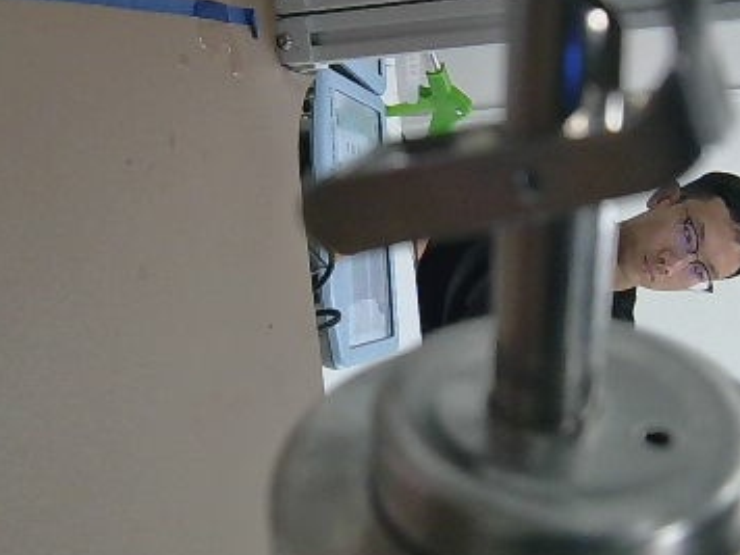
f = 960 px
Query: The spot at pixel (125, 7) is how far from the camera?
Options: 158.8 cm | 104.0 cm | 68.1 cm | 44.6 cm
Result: 44.6 cm
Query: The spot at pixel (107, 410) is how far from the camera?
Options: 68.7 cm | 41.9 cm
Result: 41.9 cm
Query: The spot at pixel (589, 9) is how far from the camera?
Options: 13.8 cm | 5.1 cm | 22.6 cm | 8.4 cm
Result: 13.8 cm
